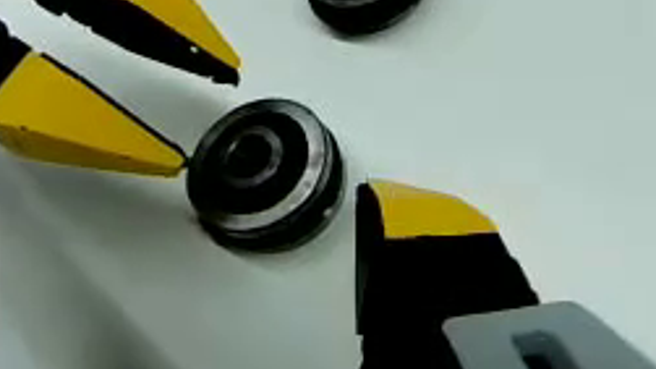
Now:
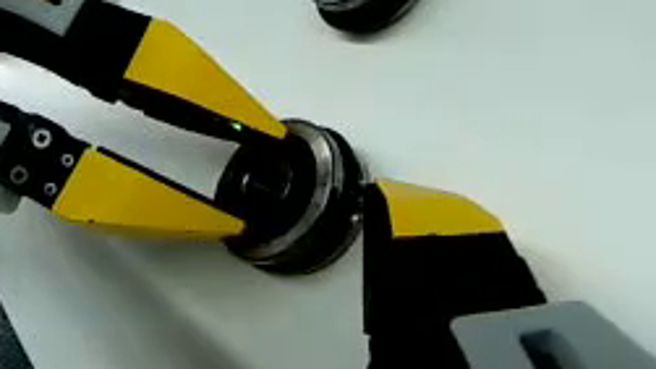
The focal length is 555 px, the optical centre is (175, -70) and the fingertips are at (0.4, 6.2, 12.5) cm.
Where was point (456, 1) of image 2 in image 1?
[453, 21]
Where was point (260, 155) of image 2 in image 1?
[246, 129]
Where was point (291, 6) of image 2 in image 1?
out of view
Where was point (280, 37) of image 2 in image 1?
[271, 22]
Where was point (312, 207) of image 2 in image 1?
[303, 189]
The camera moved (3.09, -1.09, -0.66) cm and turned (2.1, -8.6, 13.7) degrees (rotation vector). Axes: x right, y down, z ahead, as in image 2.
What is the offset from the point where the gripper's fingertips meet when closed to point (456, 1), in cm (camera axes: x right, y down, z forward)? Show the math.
Same point in image 1: (453, 21)
Lens distortion: significant, but it mostly cancels in the depth
Corrected for the turn = (453, 21) rotated by (-2.1, 8.6, -13.7) degrees = (586, -35)
Disparity in x = 586 - 456 = 130 px
Pixels from centre = 586 - 175 = 411 px
Depth = (focal length * move right - pixels from centre * move ahead) / disparity = (555 * 3.09 - 411 * (-0.66)) / 130 = (1714.95 - (-271.26)) / 130 = 1986.21 / 130 = 15.3 cm
Right of the camera ≈ 8.6 cm
Down from the camera ≈ 2.1 cm
From the fingertips = (right, down, depth) - fingertips = (8.6, 2.1, 15.3) - (0.4, 6.2, 12.5) = (8.2, -4.1, 2.8) cm
Is that point where the fingertips would close? no
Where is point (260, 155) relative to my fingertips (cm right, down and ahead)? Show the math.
Same point in image 1: (246, 129)
Lens distortion: significant, but it mostly cancels in the depth
Corrected for the turn = (246, 129) rotated by (-2.1, 8.6, -13.7) degrees = (385, 126)
Disparity in x = 385 - 260 = 125 px
Pixels from centre = 385 - 175 = 210 px
Depth = (focal length * move right - pixels from centre * move ahead) / disparity = (555 * 3.09 - 210 * (-0.66)) / 125 = (1714.95 - (-138.6)) / 125 = 1853.55 / 125 = 14.8 cm
Right of the camera ≈ 2.4 cm
Down from the camera ≈ 6.4 cm
From the fingertips = (right, down, depth) - fingertips = (2.4, 6.4, 14.8) - (0.4, 6.2, 12.5) = (2.0, 0.2, 2.3) cm
Is that point where the fingertips would close? no
